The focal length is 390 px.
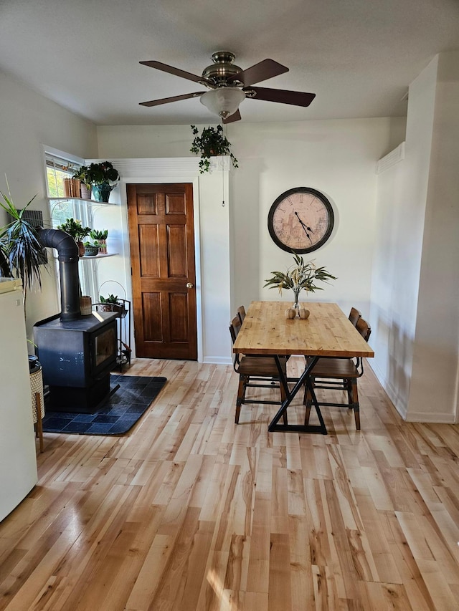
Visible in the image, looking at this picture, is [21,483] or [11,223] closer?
[21,483]

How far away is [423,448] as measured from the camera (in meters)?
2.72

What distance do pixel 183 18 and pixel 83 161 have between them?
95.8 inches

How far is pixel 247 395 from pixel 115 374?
1478 mm

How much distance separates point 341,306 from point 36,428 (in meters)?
3.40

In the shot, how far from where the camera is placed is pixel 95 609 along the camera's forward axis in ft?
5.19

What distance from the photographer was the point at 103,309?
4160 mm

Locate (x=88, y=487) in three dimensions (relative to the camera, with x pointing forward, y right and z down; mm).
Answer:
(2336, -837, 1081)

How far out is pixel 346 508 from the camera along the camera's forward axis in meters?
2.15

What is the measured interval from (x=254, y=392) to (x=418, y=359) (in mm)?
1440

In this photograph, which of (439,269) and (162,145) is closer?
(439,269)

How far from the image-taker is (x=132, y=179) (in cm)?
429

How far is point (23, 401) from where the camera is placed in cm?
221

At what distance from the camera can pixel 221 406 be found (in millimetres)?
3428

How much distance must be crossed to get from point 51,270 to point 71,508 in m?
2.19

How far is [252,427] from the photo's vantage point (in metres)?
3.03

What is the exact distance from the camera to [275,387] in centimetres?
359

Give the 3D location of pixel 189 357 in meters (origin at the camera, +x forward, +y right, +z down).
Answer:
(4.58, -0.46, 0.60)

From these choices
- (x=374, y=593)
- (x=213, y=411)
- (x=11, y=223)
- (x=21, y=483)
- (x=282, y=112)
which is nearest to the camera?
(x=374, y=593)

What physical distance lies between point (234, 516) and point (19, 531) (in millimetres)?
1099

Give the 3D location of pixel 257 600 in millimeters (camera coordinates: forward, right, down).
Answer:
(1623, 114, 1219)

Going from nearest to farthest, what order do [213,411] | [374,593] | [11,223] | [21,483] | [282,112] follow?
[374,593], [21,483], [11,223], [213,411], [282,112]

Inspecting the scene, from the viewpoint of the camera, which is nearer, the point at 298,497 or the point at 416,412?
the point at 298,497
